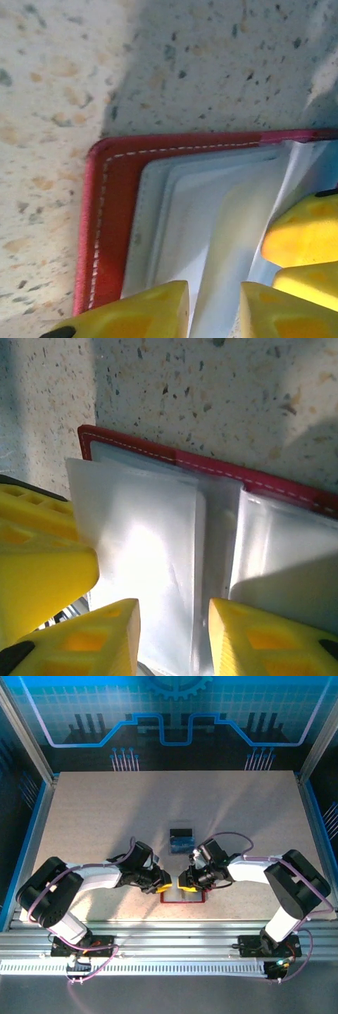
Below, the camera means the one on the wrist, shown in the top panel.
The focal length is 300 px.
Which ways, and how much each, should the gripper shift so its fingertips land on the raised pale pocket leaf @ (229,234)? Give it in centimetres.
=> Move the gripper 1 centimeter right, 0 centimeters up and 3 centimeters forward.
